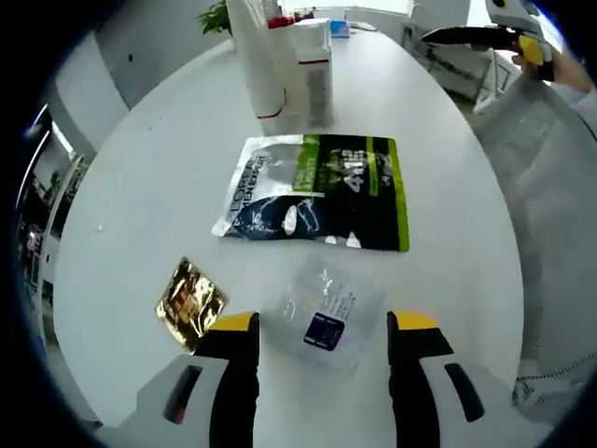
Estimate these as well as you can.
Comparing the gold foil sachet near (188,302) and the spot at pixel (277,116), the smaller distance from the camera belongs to the gold foil sachet near (188,302).
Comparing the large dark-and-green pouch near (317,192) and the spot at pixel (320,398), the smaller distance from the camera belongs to the spot at pixel (320,398).
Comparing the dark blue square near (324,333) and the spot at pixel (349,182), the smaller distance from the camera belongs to the dark blue square near (324,333).
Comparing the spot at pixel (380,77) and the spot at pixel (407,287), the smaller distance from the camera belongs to the spot at pixel (407,287).
